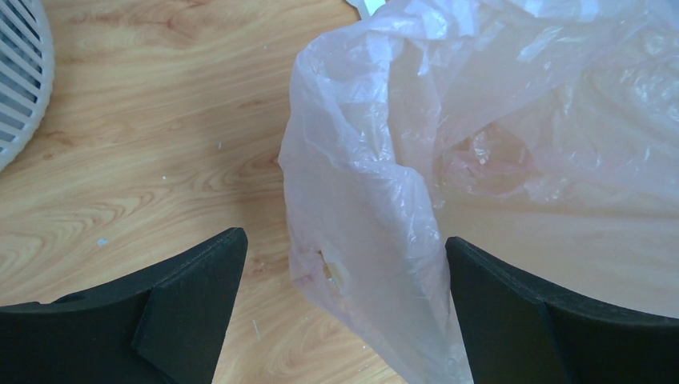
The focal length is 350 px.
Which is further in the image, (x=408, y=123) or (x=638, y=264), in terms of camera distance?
(x=638, y=264)

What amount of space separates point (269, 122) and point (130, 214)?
0.17 metres

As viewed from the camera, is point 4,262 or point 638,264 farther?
point 4,262

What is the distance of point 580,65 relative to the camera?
7.99 inches

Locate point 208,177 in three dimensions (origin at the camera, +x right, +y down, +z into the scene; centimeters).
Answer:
(-14.5, -1.9, 36.4)

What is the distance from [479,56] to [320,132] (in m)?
0.11

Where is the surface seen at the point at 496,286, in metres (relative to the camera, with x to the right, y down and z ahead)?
(0.043, 0.026, 0.098)

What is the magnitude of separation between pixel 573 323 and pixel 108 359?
8.9cm

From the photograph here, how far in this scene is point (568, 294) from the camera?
0.277 feet

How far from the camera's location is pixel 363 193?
13.0 cm

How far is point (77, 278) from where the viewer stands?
1.061 feet

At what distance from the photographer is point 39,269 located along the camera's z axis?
0.32m

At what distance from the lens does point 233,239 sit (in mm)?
133

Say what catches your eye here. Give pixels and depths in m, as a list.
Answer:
- white slotted basket (20, 72): 0.257 m
- trash bag (480, 120): 0.244 m

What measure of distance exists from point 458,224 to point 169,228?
11.78 inches

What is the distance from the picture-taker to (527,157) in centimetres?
28.2

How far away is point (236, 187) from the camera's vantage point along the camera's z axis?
371 millimetres
